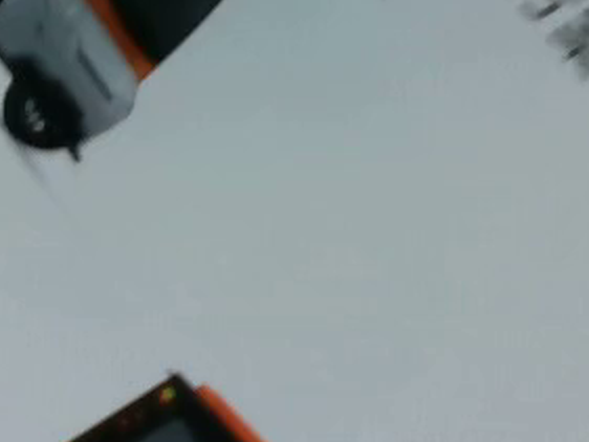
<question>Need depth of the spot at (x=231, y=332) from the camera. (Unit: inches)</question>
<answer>8.8</answer>
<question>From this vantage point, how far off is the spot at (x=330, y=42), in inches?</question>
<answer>9.2</answer>
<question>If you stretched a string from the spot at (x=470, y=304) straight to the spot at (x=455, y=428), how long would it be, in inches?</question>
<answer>0.8</answer>
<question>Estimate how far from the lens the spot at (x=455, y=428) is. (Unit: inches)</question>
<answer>8.6</answer>
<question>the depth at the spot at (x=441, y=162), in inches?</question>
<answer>9.0</answer>
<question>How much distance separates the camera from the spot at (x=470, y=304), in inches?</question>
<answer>8.8</answer>
